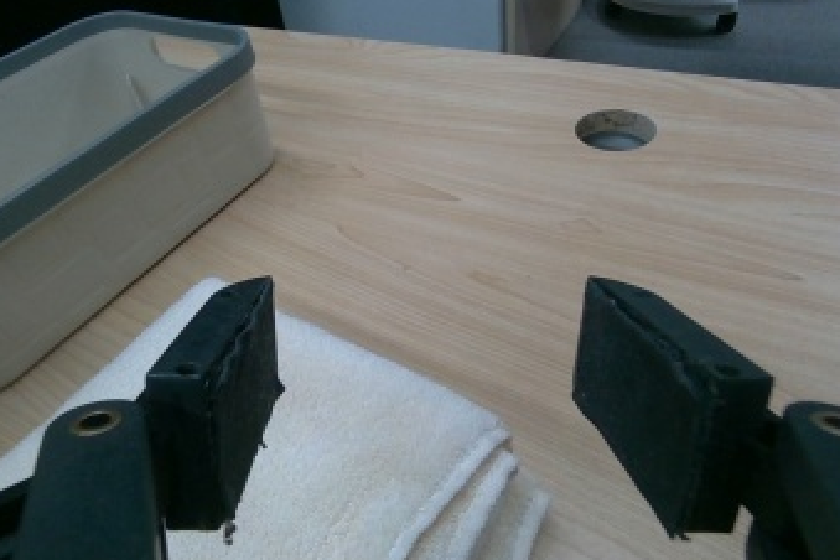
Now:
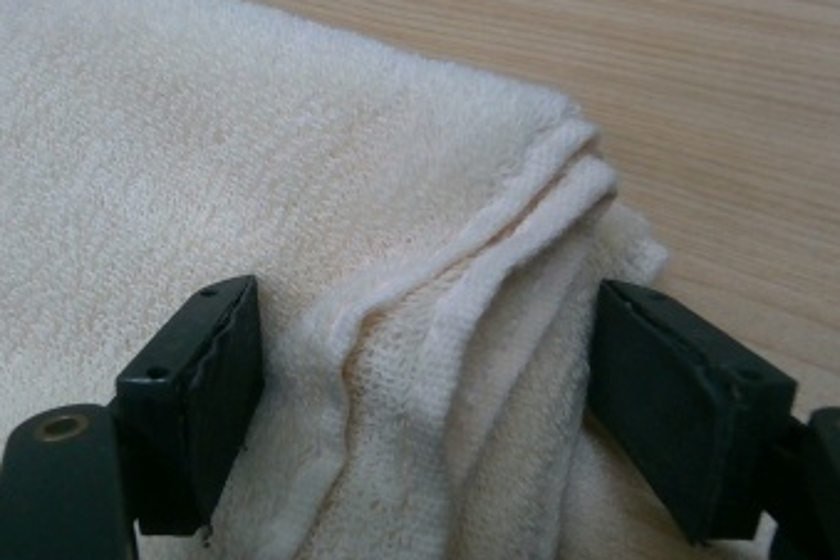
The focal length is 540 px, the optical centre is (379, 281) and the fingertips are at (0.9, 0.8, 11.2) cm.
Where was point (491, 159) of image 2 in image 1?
[464, 439]
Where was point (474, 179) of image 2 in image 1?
[456, 445]
